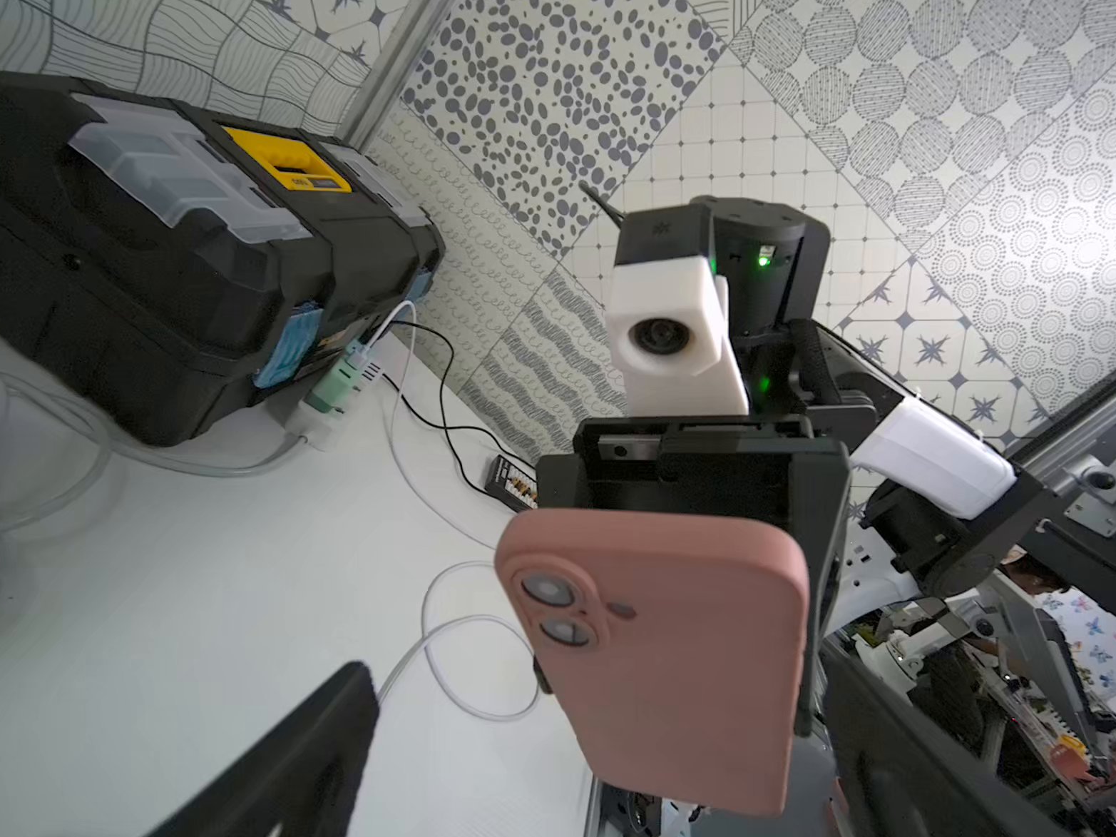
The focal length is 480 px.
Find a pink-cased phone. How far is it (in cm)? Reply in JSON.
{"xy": [660, 605], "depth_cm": 11.2}
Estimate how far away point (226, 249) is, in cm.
33.2
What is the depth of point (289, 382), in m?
0.508
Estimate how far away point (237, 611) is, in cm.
34.9
